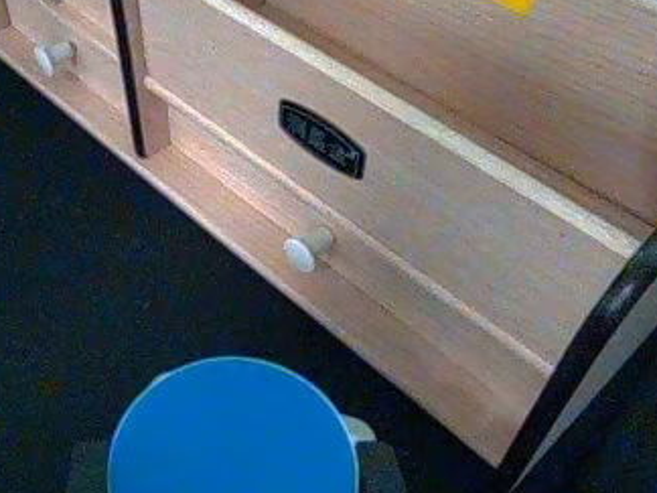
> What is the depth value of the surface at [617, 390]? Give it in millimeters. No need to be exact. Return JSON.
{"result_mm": 253}
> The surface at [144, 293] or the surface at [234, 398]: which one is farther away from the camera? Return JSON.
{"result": "surface at [144, 293]"}
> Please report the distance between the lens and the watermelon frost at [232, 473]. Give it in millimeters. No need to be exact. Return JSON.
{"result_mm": 149}
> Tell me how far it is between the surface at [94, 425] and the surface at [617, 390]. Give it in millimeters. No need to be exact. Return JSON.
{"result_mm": 155}
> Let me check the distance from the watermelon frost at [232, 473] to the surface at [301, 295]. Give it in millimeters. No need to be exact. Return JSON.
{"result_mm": 114}
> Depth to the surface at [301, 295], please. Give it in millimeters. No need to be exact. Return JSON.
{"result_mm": 260}
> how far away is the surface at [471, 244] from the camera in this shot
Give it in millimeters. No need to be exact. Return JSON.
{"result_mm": 200}
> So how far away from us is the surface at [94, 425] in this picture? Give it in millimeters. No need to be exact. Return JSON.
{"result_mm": 233}
